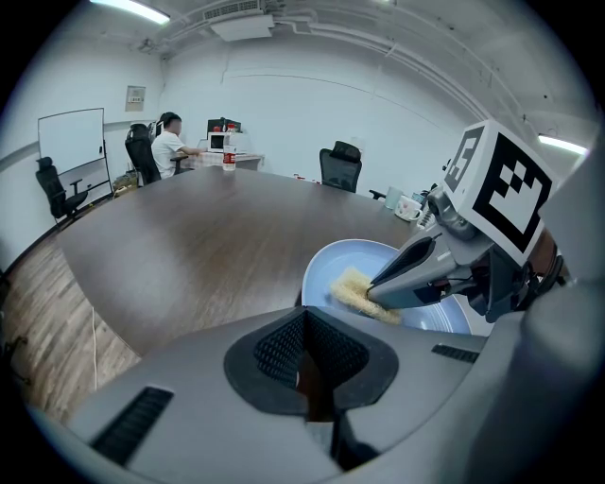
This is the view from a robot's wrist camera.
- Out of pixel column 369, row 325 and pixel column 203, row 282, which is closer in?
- Pixel column 369, row 325.
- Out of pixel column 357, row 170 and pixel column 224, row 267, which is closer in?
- Pixel column 224, row 267.
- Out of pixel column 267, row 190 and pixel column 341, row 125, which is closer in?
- Pixel column 267, row 190.
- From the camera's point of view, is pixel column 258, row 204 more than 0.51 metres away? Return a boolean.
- False
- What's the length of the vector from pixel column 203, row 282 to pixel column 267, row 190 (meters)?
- 0.39 metres.
